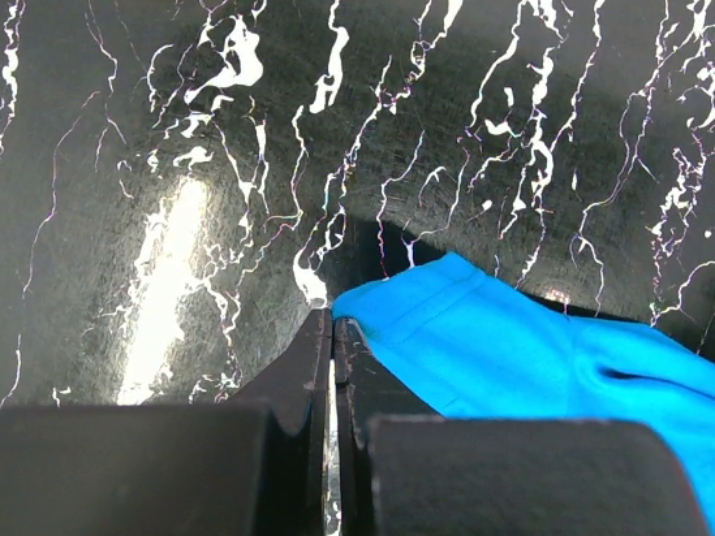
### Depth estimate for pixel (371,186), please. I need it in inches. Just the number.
12.3

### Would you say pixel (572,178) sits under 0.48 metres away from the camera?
yes

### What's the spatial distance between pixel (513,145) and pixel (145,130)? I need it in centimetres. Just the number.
22.3

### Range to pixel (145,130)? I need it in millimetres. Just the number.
291

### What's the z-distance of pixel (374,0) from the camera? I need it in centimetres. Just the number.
29.6

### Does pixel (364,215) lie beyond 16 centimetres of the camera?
yes

